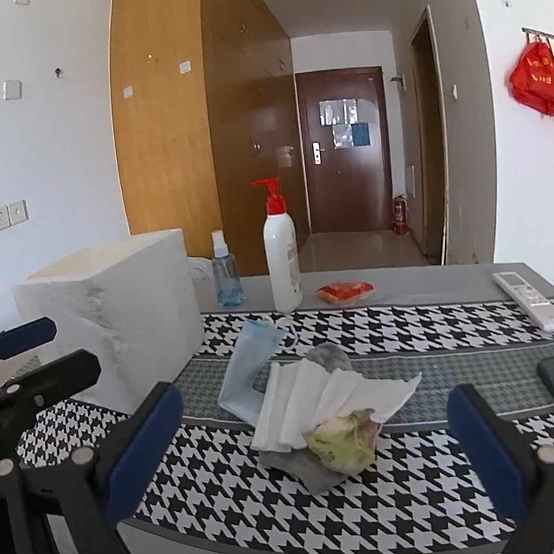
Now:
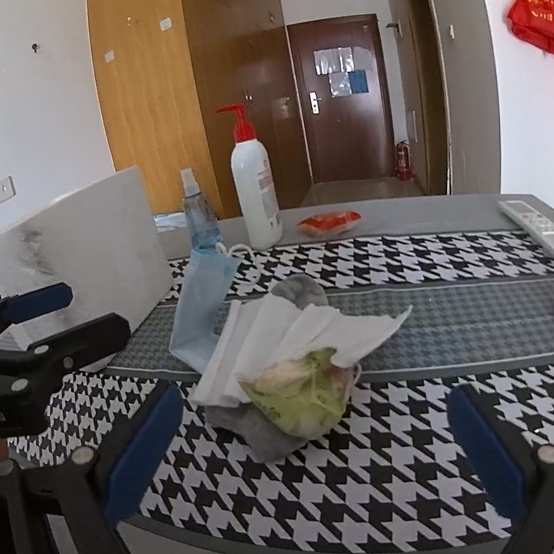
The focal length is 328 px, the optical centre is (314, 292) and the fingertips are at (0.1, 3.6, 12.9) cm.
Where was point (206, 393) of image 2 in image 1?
[263, 442]
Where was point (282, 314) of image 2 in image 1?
[317, 377]
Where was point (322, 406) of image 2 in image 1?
[363, 450]
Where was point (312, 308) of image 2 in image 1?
[339, 372]
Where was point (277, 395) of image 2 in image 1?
[333, 443]
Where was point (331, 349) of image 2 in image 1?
[370, 410]
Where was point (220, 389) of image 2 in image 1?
[275, 438]
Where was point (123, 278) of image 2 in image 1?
[167, 334]
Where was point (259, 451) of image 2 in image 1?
[309, 485]
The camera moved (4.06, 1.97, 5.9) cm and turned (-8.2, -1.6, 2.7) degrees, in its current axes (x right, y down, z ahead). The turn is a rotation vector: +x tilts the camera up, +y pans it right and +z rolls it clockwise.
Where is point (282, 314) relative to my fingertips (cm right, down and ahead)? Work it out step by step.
Same point in image 1: (317, 377)
Lens distortion: small
Corrected for the turn = (317, 377) rotated by (8.2, 1.6, -2.7) degrees = (329, 328)
Parallax in x = 329 − 282 = 47 px
Pixels from centre = 329 − 314 = 15 px
Depth = (focal length × move right − pixels from centre × move ahead) ÷ parallax = (328 × 4.06 − 15 × 5.9) ÷ 47 = (1331.68 − 88.5) ÷ 47 = 1243.18 ÷ 47 = 26.5 cm
Right of the camera = (x − centre x) × depth ÷ focal length = (282 − 314) × 26.5 ÷ 328 = -2.6 cm
Down from the camera = (y − centre y) × depth ÷ focal length = (314 − 292) × 26.5 ÷ 328 = 1.8 cm
Offset = (right, down, depth) − fingertips = (-2.6, 1.8, 26.5) − (0.1, 3.6, 12.9) = (-2.7, -1.8, 13.6) cm
Would the fingertips close on that exact spot? no
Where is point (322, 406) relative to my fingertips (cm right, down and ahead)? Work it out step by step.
Same point in image 1: (363, 450)
Lens distortion: too large to triangulate
Depth by eye ≈ 16.1 cm
Right of the camera ≈ 0.4 cm
Down from the camera ≈ 5.9 cm
Offset = (right, down, depth) − fingertips = (0.4, 5.9, 16.1) − (0.1, 3.6, 12.9) = (0.3, 2.3, 3.2) cm
Would the fingertips close on that exact spot? no
